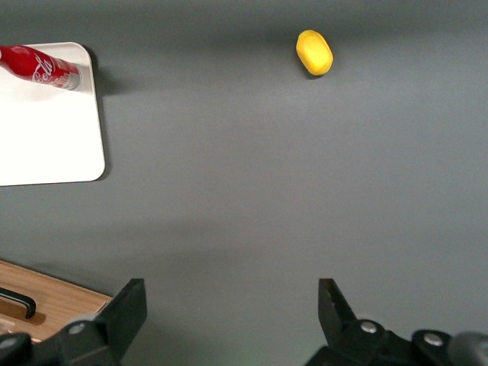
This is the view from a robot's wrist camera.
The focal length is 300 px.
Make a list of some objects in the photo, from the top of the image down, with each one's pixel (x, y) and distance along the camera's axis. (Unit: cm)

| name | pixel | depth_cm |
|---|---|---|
| yellow lemon | [314, 52] | 51.8 |
| red coca-cola bottle | [25, 62] | 45.0 |
| white tray | [49, 134] | 59.2 |
| wooden box | [58, 301] | 58.0 |

